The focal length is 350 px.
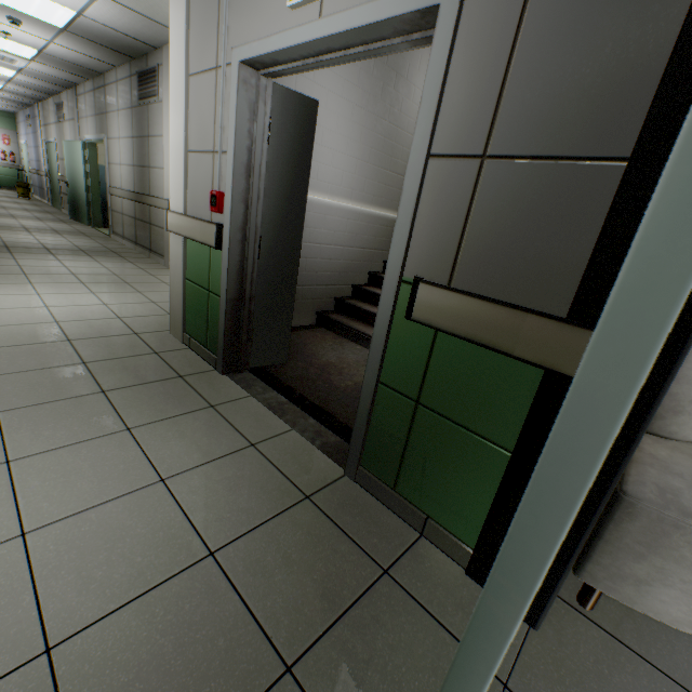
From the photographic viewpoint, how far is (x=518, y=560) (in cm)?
57

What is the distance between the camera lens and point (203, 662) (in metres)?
1.05

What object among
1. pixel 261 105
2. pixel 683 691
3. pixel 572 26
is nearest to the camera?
pixel 572 26

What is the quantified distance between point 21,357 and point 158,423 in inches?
53.8

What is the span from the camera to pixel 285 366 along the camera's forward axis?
3.15m

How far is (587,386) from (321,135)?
12.8ft

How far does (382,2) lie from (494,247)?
1104mm

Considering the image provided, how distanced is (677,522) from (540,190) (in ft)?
3.97

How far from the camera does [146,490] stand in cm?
161

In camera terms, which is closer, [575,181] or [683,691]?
[575,181]

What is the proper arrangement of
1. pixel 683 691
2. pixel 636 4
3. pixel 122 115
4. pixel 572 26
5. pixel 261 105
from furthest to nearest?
pixel 122 115 > pixel 261 105 > pixel 683 691 > pixel 572 26 > pixel 636 4

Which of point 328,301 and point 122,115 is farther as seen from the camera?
point 122,115

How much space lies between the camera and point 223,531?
148cm

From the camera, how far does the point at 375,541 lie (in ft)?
5.12

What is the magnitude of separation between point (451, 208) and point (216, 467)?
5.48ft

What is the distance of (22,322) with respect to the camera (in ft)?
10.1

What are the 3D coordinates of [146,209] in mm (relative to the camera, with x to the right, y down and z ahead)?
(-3802, -2607, 6594)

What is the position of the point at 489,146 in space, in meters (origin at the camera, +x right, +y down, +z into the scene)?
(0.50, -0.70, 1.22)

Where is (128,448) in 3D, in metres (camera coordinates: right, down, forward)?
(-1.16, 0.54, 1.84)

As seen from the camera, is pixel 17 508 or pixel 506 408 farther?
pixel 17 508

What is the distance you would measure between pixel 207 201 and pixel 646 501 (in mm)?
3012

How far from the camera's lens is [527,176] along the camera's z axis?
3.77 ft

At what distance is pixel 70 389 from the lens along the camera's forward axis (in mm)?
2248
